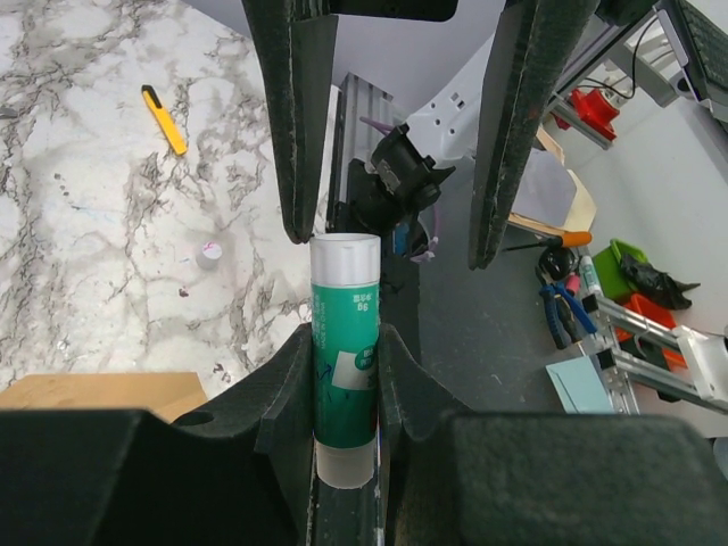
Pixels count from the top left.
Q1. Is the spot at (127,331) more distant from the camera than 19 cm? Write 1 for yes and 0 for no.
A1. 1

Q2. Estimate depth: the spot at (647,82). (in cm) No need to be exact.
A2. About 74 cm.

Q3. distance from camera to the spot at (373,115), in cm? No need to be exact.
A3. About 75 cm.

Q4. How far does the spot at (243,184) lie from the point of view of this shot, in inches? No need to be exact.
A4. About 21 in.

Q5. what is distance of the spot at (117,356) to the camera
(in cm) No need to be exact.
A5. About 36 cm.

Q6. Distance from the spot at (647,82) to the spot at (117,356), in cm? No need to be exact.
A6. About 86 cm.

